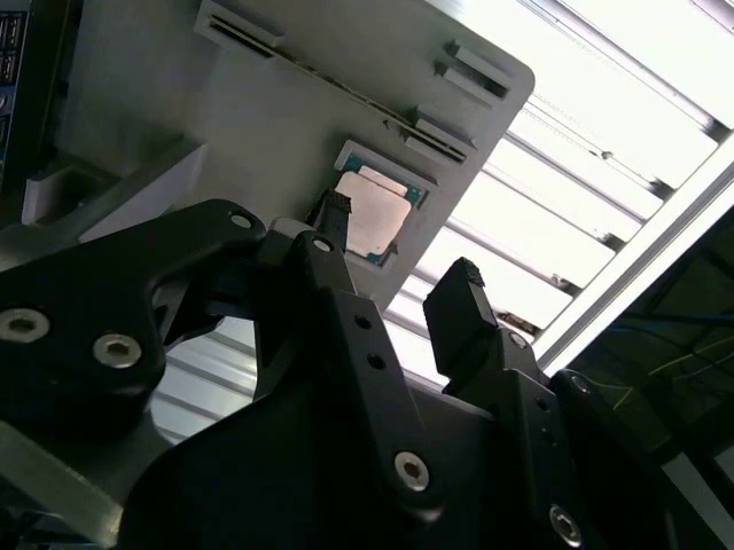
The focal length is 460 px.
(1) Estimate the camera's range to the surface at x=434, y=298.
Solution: 0.157 m
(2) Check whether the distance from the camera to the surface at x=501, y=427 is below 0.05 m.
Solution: no
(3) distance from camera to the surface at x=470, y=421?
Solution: 0.089 m
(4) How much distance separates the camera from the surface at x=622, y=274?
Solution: 0.296 m
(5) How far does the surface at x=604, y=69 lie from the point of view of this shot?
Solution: 0.237 m
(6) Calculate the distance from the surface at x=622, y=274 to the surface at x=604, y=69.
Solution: 0.131 m
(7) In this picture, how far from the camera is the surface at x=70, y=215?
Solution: 0.158 m
